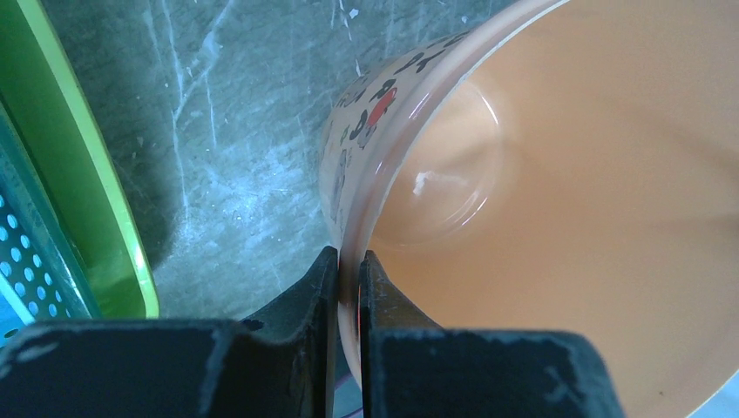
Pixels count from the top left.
What's the 3D distance point (594, 252) to point (168, 324)?
A) 48.1 cm
B) 15.7 cm
C) 27.5 cm

C) 27.5 cm

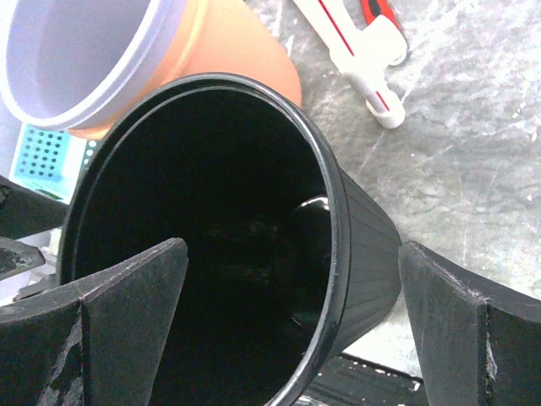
What's the 3D distance point (244, 153) to point (367, 116)?
A) 20.8 cm
B) 10.5 cm

A) 20.8 cm

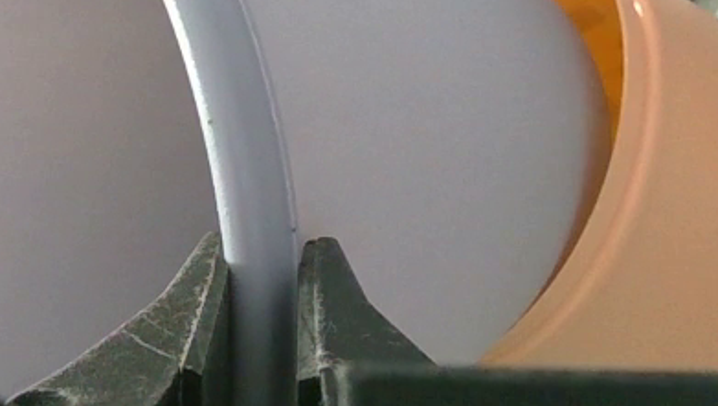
What's the 3D distance point (432, 327) to point (280, 166)?
A) 8.9 cm
B) 4.9 cm
C) 2.7 cm
D) 16.0 cm

A) 8.9 cm

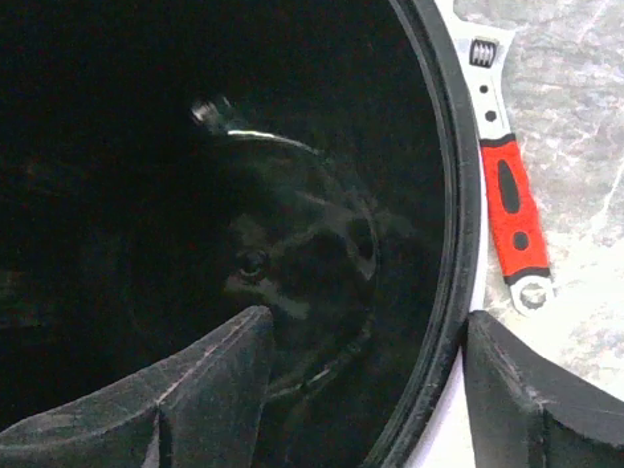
What's the 3D distance point (331, 248) to point (228, 74)?
A) 14.0 cm
B) 8.3 cm
C) 5.0 cm
D) 23.4 cm

B) 8.3 cm

